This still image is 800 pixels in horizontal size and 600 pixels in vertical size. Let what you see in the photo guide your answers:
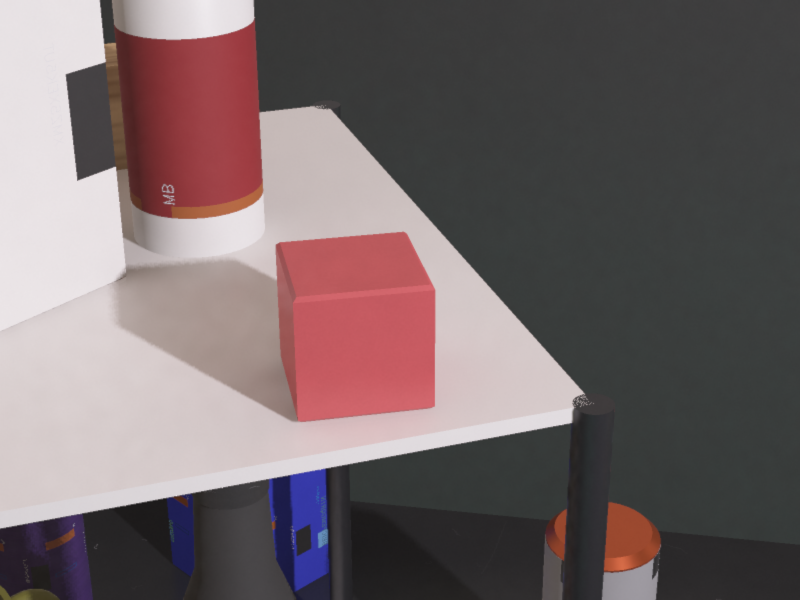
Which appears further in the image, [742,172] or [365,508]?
[742,172]

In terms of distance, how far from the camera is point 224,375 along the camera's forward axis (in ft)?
1.476

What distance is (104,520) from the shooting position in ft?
3.036

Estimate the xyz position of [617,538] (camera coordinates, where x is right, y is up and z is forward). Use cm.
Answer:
(10.0, -10.9, 67.7)

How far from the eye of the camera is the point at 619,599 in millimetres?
670

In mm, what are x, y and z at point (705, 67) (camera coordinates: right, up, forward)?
(228, 174, 1104)

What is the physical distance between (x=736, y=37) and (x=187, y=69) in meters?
0.684

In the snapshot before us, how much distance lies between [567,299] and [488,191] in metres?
0.113

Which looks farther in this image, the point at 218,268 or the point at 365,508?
the point at 365,508

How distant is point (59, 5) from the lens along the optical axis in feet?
1.500

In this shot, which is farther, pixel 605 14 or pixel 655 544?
pixel 605 14

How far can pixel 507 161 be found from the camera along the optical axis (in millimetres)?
1165

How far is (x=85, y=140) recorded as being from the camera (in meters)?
0.480

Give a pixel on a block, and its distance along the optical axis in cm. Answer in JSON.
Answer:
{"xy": [356, 326], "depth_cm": 41.3}

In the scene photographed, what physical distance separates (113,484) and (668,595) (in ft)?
1.730

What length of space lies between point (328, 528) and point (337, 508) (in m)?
0.016

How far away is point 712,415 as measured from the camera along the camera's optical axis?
48.49 inches

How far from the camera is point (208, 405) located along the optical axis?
17.08 inches
